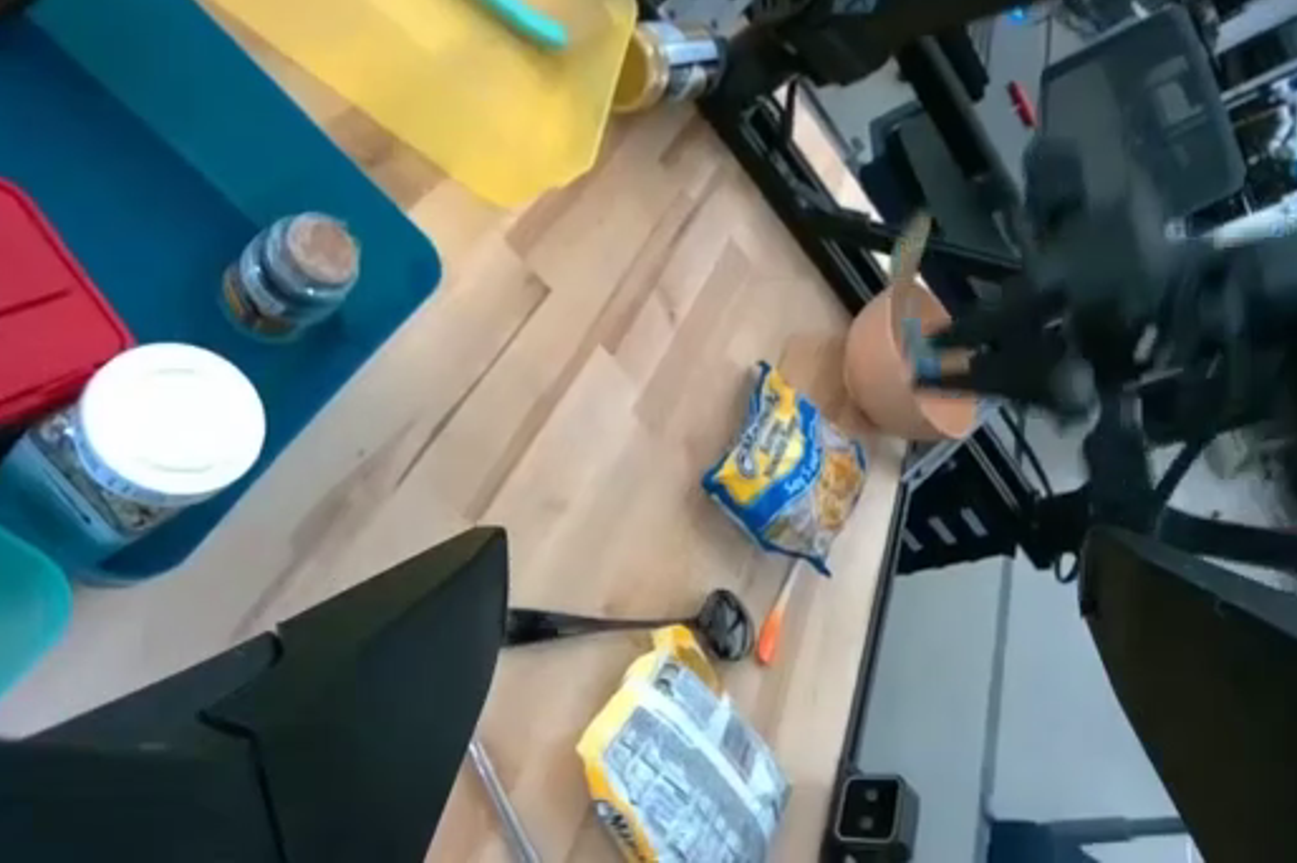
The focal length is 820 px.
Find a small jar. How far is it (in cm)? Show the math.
Pixel: (296, 271)
Edges: (244, 326), (342, 228)
Size in the image = sqrt((342 - 244)^2 + (326 - 228)^2) = 139 px
Actual size: about 5.9 cm
Depth = focal length * actual size / size in the image = 820 * 5.9 / 139 = 34.8 cm
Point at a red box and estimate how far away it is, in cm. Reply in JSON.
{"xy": [16, 321], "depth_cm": 22.6}
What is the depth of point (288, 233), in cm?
32.1
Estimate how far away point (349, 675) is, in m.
0.069
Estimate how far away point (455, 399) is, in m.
0.426
